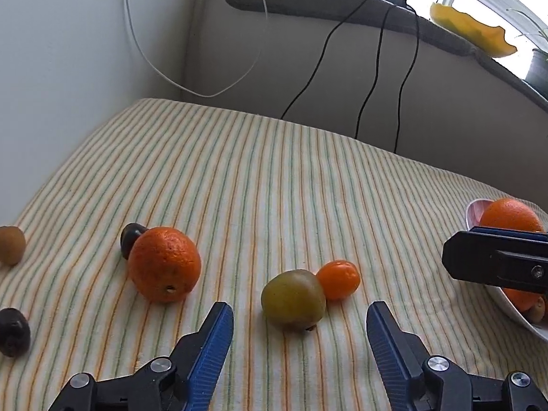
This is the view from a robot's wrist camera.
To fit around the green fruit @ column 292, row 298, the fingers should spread 3.3 cm.
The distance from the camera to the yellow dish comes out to 35.8 cm.
